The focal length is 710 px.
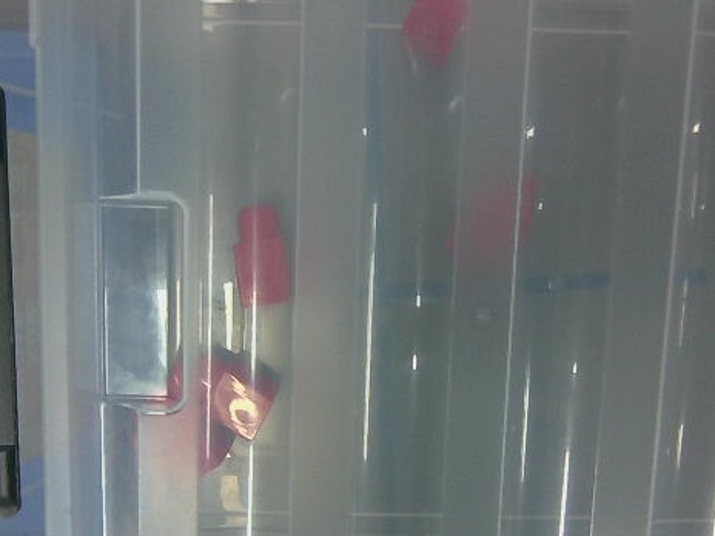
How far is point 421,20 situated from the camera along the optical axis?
43.0 centimetres

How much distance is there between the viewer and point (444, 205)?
441 mm

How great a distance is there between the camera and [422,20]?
43.0 cm

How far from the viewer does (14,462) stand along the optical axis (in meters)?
0.294

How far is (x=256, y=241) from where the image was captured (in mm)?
443

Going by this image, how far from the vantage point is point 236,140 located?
44.0 cm
